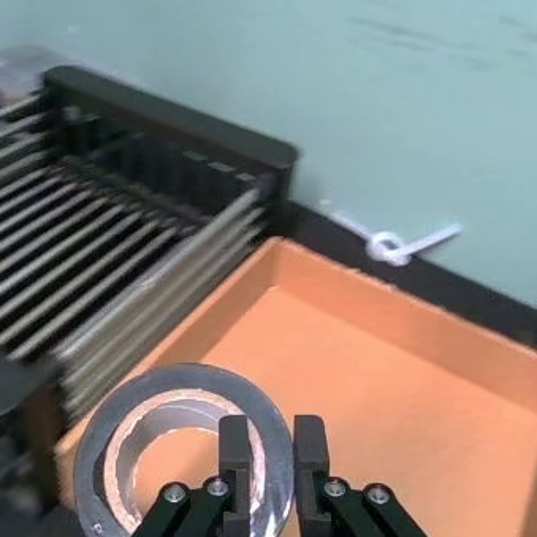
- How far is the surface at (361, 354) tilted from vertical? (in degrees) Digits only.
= 89
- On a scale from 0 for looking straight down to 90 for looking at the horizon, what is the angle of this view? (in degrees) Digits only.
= 52
